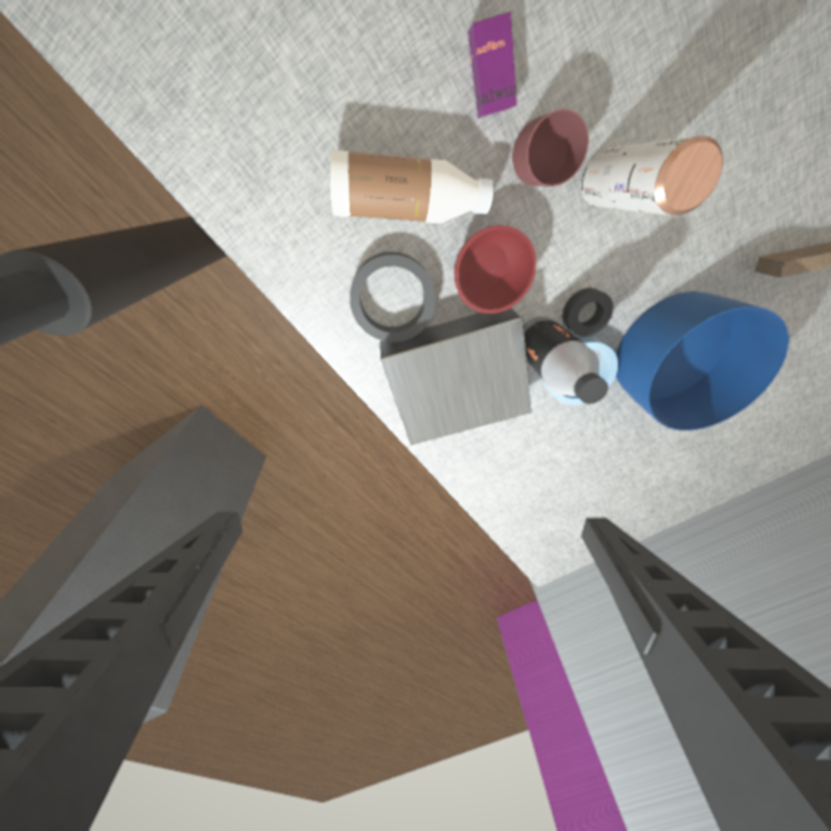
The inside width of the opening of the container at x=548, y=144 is 6 centimetres.
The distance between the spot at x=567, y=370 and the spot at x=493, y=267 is 15 centimetres.
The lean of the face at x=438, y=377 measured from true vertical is 90 deg.
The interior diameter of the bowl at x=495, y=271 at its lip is 8 centimetres.
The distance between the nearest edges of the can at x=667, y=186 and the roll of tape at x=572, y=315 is 9 centimetres.
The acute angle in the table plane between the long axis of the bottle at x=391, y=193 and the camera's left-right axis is 4 deg.
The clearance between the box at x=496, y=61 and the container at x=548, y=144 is 2 centimetres.
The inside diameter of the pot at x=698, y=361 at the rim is 16 centimetres.
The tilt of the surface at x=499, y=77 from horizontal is 0 deg.
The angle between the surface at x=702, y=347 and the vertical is 90 deg.
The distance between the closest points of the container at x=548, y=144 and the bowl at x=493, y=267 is 4 centimetres.
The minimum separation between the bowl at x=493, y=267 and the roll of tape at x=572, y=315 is 7 centimetres.
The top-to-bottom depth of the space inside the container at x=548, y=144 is 4 centimetres.
